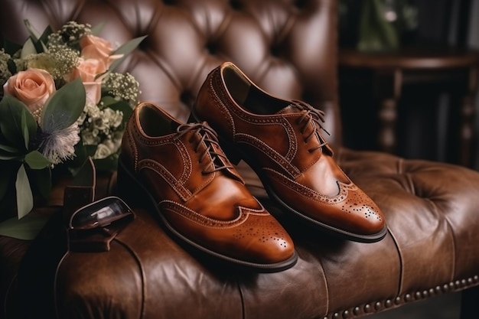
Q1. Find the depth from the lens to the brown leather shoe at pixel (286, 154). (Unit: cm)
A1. Approx. 114.3 cm

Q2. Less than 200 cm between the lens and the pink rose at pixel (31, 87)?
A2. Yes

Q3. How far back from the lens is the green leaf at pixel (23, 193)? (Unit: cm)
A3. Approx. 115.9 cm

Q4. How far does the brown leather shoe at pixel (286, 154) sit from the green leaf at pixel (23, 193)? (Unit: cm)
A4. Approx. 29.6 cm

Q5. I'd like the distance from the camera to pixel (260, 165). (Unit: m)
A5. Approx. 1.168 m

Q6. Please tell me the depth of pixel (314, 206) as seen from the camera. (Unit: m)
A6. Approx. 1.115 m

